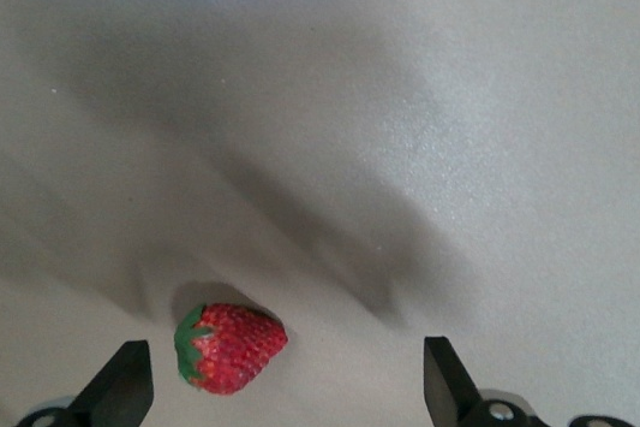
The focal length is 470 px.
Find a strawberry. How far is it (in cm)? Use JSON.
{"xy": [227, 343], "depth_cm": 15.5}
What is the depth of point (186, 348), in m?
0.155
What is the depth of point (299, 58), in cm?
15.5
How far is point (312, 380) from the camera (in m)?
0.187
